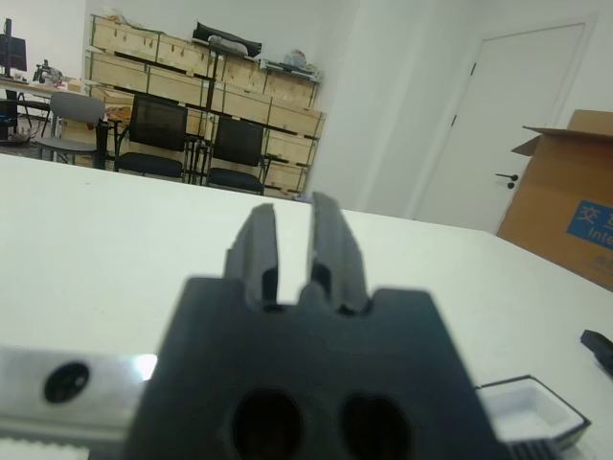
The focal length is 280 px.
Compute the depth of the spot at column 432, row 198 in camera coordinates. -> 2.73 m.
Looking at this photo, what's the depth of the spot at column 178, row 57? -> 2.49 m.
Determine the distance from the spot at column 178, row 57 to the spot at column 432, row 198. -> 2.67 m.
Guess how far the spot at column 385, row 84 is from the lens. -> 2.57 m.
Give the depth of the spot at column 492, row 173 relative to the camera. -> 2.17 m.
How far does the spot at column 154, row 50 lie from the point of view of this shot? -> 2.43 m.
